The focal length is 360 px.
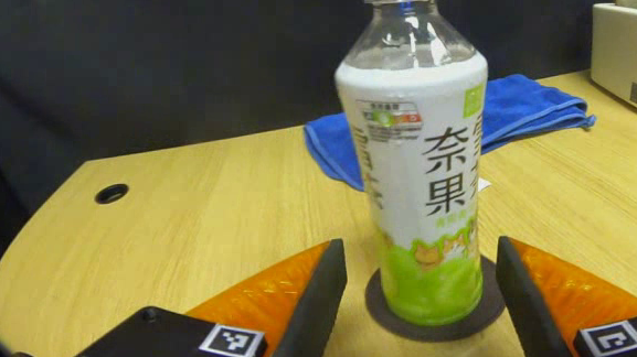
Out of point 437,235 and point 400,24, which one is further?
point 437,235

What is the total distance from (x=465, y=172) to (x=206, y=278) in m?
0.24

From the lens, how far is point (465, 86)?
10.4 centimetres

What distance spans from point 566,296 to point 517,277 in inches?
0.94

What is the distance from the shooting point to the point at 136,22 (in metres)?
0.40

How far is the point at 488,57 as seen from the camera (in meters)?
0.44

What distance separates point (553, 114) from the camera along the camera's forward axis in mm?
349

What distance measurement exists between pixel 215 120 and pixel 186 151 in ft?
0.24

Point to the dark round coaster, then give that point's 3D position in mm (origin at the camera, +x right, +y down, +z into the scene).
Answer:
(435, 332), at (62, 111, 191)

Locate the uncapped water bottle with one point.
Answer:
(417, 139)

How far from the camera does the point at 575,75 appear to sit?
0.45m

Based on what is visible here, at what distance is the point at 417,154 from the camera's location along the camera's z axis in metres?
0.12

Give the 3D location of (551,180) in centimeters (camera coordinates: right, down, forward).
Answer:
(21.6, 1.2, 28.2)

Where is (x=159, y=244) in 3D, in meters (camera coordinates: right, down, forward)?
(-0.163, 0.081, 0.327)

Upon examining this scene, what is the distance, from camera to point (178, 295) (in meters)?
0.26

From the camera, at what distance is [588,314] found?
7.9 centimetres

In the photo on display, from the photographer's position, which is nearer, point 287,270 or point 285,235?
point 287,270

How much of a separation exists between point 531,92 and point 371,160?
38.8 centimetres
